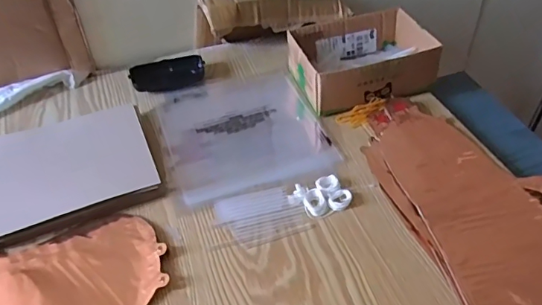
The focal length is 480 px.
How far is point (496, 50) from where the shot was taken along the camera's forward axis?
1.224m

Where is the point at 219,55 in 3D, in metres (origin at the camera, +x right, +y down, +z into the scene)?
(-0.086, -0.161, 0.795)

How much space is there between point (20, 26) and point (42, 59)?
0.195 ft

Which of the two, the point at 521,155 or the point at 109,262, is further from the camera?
the point at 521,155

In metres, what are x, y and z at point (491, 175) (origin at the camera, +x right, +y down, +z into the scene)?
(0.258, 0.028, 0.562)

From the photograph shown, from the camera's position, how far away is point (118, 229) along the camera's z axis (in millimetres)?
544

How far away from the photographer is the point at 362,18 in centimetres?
73.2

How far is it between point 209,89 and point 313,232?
1.020 ft

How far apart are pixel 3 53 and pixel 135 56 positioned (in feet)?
0.632

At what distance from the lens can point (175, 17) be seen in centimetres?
79.4

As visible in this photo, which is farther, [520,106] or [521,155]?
[520,106]

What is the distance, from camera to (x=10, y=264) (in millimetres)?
511

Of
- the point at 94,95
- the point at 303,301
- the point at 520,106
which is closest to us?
the point at 303,301

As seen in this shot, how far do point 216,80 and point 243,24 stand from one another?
0.099 meters

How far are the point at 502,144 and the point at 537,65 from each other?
0.635m

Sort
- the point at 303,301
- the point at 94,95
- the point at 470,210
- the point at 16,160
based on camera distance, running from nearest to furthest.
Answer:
the point at 303,301 → the point at 470,210 → the point at 16,160 → the point at 94,95

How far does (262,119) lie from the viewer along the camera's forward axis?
661mm

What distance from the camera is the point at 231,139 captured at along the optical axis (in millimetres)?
642

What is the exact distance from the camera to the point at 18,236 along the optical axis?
1.769ft

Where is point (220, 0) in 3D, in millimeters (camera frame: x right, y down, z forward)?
(-80, -238, 749)

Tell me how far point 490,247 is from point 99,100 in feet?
1.859

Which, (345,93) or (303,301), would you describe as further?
(345,93)

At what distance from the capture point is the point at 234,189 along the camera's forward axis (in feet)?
1.887
